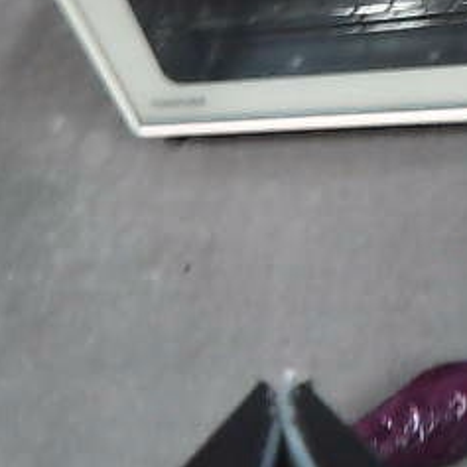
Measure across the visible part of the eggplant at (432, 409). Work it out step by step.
Physical span ≈ 4.5 cm
Endpoints: (410, 380), (466, 454)
Apparent span = √((466 - 410)² + (454 - 380)²) = 93 px
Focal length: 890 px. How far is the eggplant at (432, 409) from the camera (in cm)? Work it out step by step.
Distance = focal length × physical span / apparent span = 890 × 4.5 / 93 = 43.1 cm
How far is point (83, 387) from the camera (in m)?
0.538
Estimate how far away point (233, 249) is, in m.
0.580
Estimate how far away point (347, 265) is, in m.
0.551
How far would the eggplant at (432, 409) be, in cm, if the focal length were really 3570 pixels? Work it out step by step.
Distance = focal length × physical span / apparent span = 3570 × 4.5 / 93 = 172.7 cm
